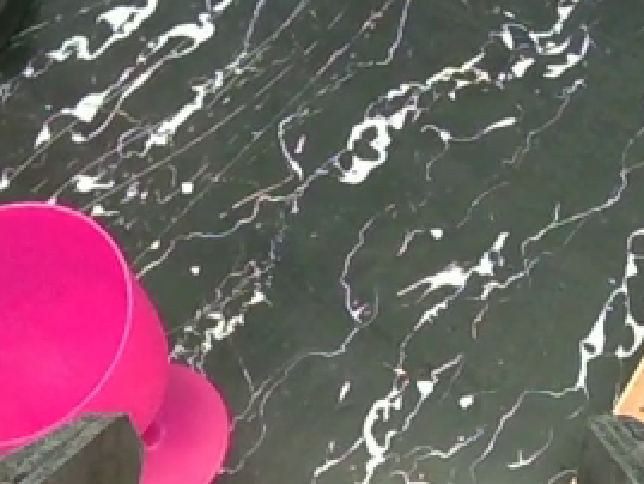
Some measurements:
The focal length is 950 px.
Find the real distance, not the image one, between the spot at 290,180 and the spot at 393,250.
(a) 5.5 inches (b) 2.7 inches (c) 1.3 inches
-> b
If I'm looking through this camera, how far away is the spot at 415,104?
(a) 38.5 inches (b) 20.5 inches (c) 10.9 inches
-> b
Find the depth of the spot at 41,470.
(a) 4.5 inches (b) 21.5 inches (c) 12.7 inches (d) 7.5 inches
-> a
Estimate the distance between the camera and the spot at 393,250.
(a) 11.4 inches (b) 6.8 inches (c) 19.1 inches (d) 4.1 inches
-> c
